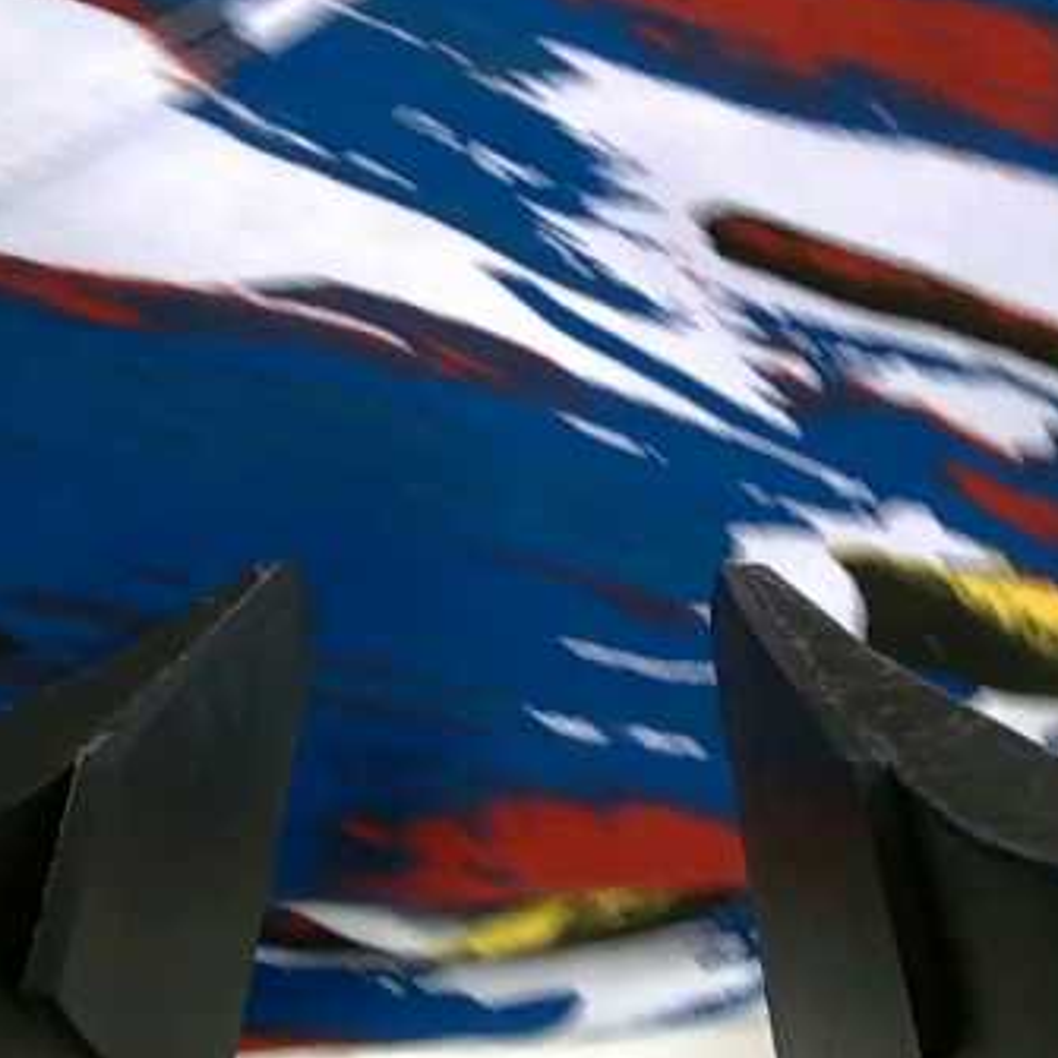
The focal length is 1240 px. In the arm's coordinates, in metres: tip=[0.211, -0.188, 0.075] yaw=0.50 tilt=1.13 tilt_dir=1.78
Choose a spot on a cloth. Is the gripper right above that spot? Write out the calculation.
Cloth: at (497, 150)
Where the gripper would land: (376, 596)
Offset right in the image ≈ 0.024 m
Offset up in the image ≈ 0.077 m
Image right, in the arm's axes = (cos(yaw), sin(yaw)) = (cos(0.50), sin(0.50)) = (0.878, 0.479)
Image up, in the arm's axes = (-sin(yaw), cos(yaw)) = (-0.479, 0.878)
Move = offset right × image right + offset up × image up = 0.024 × (0.878, 0.479) + 0.077 × (-0.479, 0.878) = (-0.016, 0.079) m
Goal = tip + move = (0.211, -0.188) + (-0.016, 0.079) = (0.195, -0.109) m
Length of the move = √((-0.016)² + 0.079²) = 0.081 m
Lined up (within 0.02 m)? 0.081 ≥ 0.02, so no
